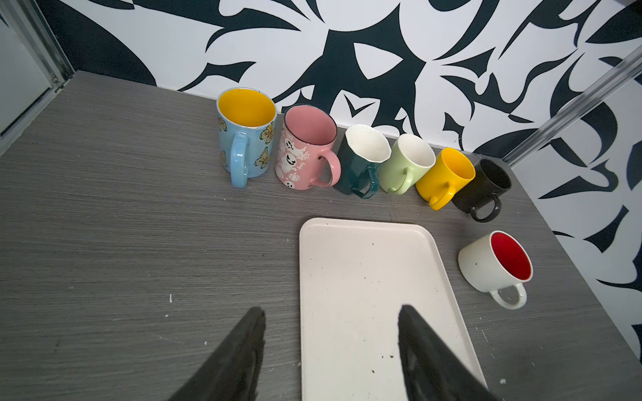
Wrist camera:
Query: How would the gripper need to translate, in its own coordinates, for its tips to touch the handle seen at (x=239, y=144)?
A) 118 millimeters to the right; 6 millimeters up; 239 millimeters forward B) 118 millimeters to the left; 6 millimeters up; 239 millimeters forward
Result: B) 118 millimeters to the left; 6 millimeters up; 239 millimeters forward
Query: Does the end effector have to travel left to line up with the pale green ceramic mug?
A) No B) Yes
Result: A) No
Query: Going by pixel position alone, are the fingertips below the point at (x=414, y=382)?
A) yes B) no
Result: B) no
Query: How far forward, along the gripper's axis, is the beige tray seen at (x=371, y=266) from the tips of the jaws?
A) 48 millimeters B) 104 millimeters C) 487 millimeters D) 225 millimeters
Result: D) 225 millimeters
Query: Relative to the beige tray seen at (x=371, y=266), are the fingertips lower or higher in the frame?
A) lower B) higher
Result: A) lower
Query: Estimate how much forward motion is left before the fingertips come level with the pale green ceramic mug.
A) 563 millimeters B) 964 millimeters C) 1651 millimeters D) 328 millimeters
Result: D) 328 millimeters
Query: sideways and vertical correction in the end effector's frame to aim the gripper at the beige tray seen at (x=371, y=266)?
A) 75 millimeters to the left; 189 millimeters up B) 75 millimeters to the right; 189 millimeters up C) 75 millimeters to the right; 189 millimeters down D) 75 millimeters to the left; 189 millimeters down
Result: C) 75 millimeters to the right; 189 millimeters down
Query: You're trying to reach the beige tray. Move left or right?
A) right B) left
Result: A) right
